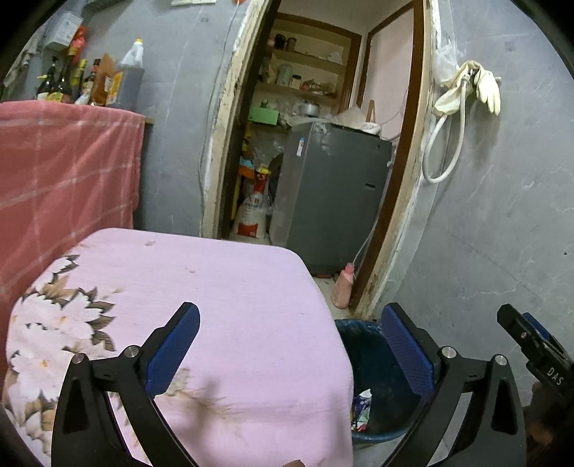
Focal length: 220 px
<question>Which of the spot at (x=312, y=272) or the spot at (x=420, y=231) is the shorter distance from the camera?</question>
<answer>The spot at (x=420, y=231)</answer>
<question>Say the depth of the spot at (x=181, y=291).</question>
<answer>~259 mm</answer>
<question>In this picture, how far from the camera is the spot at (x=179, y=317)?</question>
<answer>~90 mm</answer>
<question>From the viewpoint of this shot, is the spot at (x=268, y=412) under 300 mm away? (yes/no)</question>
<answer>Yes</answer>
